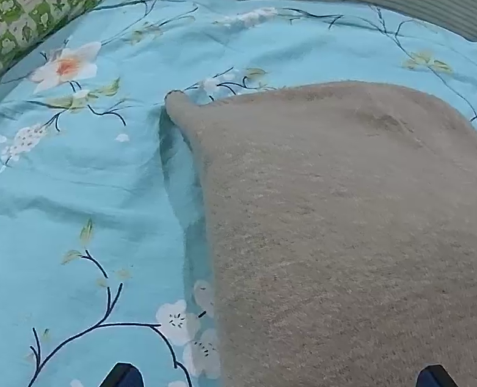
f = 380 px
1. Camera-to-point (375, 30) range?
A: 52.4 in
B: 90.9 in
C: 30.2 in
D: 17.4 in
D
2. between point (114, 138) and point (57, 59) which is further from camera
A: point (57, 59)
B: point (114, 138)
A
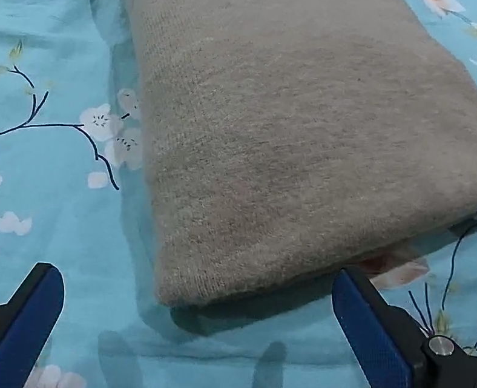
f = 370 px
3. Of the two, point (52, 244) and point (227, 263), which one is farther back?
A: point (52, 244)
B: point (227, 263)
A
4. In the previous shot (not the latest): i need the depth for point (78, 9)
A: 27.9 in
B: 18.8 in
B
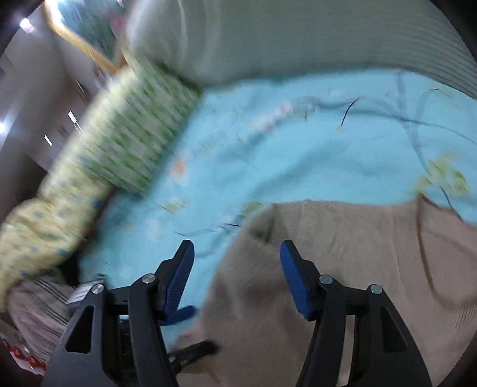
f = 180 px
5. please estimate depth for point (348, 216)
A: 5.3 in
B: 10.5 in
A
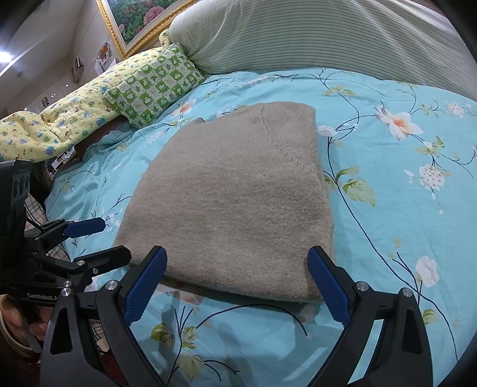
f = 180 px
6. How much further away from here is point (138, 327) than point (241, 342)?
0.8 in
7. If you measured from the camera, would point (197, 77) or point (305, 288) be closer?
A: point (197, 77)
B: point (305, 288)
B
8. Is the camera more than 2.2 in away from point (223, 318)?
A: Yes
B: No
A
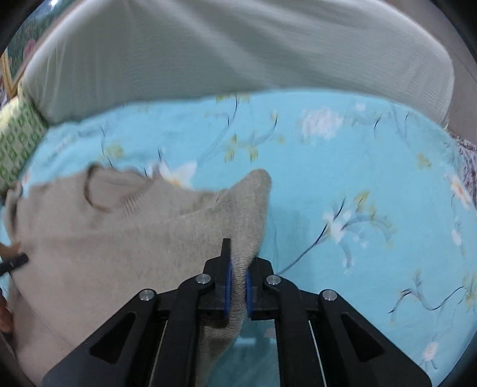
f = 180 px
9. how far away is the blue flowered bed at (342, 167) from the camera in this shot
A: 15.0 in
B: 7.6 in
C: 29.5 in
B
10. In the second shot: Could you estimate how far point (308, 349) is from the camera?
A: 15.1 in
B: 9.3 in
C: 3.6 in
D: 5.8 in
D
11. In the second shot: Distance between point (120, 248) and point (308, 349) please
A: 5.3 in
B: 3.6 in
B
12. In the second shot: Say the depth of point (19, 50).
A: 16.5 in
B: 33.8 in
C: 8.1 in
C
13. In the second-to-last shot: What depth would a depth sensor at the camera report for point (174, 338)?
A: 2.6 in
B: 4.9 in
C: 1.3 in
B
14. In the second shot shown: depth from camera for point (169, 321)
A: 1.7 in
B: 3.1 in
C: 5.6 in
C
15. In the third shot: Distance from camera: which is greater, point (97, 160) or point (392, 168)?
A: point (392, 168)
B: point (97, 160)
B
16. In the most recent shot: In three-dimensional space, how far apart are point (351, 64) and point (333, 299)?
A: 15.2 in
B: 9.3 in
A
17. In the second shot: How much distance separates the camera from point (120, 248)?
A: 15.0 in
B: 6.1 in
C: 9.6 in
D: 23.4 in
B
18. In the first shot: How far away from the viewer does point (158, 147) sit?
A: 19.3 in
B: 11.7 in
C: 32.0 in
B
